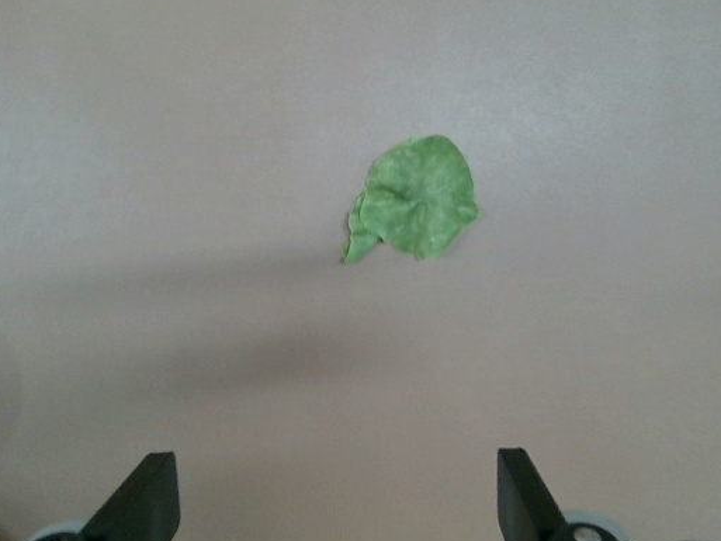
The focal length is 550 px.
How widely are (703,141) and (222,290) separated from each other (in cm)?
46.6

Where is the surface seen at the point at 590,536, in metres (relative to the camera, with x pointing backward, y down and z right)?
(-0.103, 0.051, 0.044)

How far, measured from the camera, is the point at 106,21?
0.486m

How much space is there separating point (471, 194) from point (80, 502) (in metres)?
0.502

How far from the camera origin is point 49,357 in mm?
542

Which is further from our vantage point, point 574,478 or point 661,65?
point 574,478

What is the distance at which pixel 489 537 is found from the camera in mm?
556

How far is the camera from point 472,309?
0.516 metres

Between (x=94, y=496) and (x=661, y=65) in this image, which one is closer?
(x=661, y=65)

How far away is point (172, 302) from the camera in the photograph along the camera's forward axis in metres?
0.528

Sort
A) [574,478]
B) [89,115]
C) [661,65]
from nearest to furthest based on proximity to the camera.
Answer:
[661,65] → [89,115] → [574,478]

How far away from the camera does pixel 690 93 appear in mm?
474

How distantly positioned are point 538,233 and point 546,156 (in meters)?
0.071

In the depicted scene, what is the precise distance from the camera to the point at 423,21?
47.4 centimetres

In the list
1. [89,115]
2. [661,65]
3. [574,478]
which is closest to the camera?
[661,65]

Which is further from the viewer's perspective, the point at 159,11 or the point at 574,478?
the point at 574,478

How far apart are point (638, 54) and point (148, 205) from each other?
0.468 metres

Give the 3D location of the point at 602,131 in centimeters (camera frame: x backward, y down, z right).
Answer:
(-48.3, -12.6, 22.0)

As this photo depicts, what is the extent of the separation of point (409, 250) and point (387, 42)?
188 millimetres

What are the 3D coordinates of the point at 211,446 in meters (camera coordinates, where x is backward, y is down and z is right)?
(-0.551, 0.176, -0.149)

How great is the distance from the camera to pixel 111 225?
51.8 centimetres

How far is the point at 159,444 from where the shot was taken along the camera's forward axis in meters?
0.553

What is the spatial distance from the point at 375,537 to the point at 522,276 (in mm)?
306
